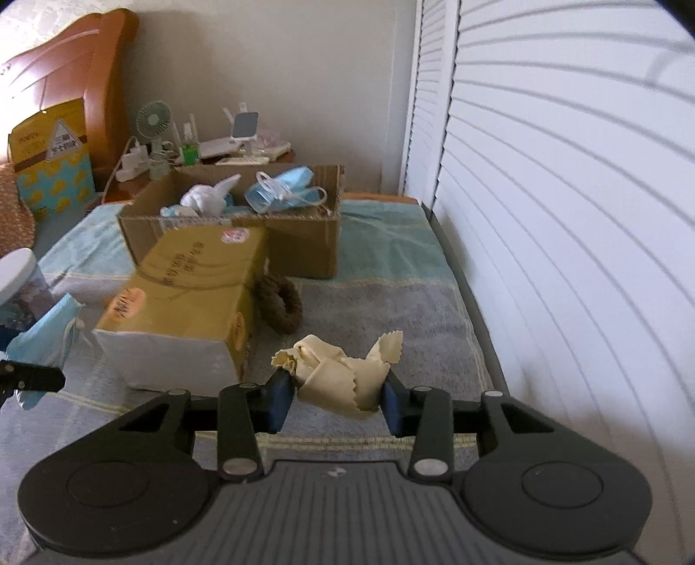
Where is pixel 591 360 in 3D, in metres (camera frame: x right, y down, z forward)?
(0.136, 0.032, 0.130)

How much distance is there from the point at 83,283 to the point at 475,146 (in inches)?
18.21

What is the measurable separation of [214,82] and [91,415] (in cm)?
96.5

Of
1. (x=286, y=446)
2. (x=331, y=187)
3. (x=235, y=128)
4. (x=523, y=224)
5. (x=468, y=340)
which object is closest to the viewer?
(x=286, y=446)

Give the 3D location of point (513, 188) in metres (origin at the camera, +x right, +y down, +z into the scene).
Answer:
(0.143, -0.089, 0.223)

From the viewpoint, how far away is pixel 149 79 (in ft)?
2.406

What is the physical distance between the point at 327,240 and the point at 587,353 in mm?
213

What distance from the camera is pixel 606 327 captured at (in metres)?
0.121

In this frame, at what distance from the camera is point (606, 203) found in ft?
0.388

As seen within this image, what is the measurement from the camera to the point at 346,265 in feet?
1.033

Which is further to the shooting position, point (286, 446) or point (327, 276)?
point (327, 276)

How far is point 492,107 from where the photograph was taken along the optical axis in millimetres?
242

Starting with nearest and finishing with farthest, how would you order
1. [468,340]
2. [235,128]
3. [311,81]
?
[468,340] → [235,128] → [311,81]

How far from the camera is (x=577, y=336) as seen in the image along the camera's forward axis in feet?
0.478

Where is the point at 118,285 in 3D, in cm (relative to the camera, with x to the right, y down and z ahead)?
(-23.3, -1.5, 29.1)

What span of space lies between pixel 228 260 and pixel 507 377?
0.744 feet

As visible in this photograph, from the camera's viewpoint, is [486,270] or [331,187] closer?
[486,270]

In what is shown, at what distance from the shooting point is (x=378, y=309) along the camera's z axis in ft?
0.859

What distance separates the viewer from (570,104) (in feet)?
0.431

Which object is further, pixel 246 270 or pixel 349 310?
pixel 349 310

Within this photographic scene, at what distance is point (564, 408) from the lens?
5.80 inches

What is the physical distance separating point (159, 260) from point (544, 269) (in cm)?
27.3

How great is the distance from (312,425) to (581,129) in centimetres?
24.3
